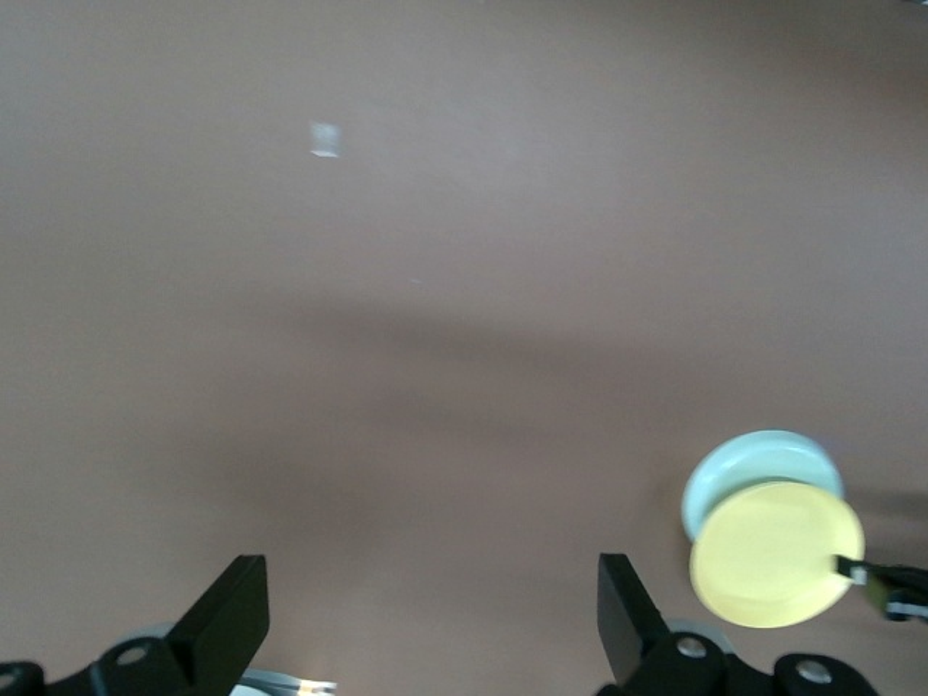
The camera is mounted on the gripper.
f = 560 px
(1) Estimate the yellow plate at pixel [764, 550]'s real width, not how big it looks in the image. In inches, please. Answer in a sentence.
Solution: The real-world width of the yellow plate at pixel [764, 550] is close to 7.6 inches.
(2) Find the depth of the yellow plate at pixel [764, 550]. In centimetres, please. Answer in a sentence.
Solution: The range from the camera to the yellow plate at pixel [764, 550] is 63.9 centimetres.
